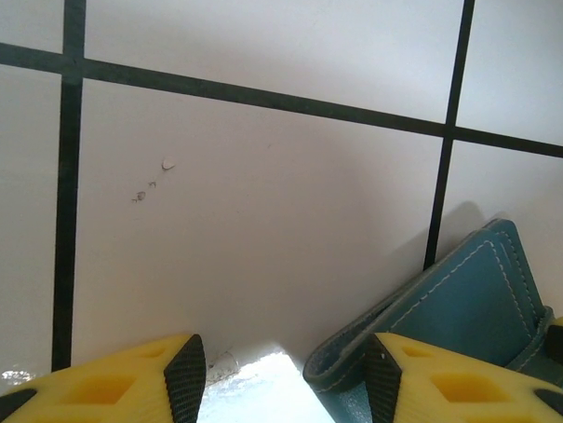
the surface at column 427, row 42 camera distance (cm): 10.3
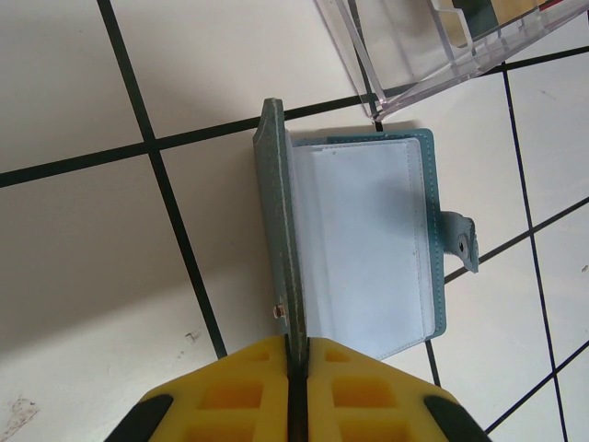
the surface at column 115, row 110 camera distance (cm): 12.0
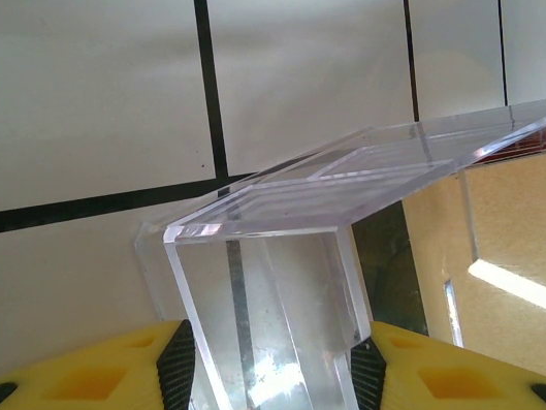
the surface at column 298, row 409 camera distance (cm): 12.2
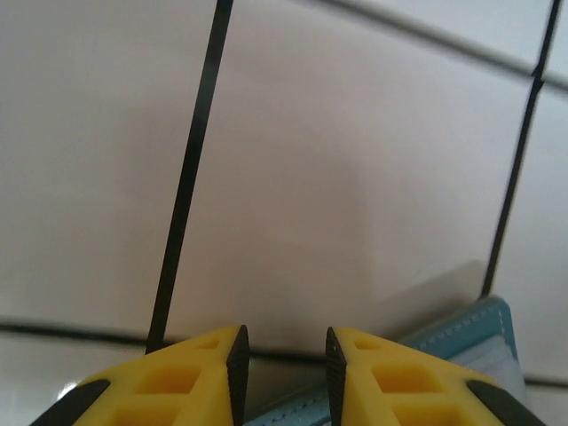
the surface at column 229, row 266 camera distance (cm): 9.6
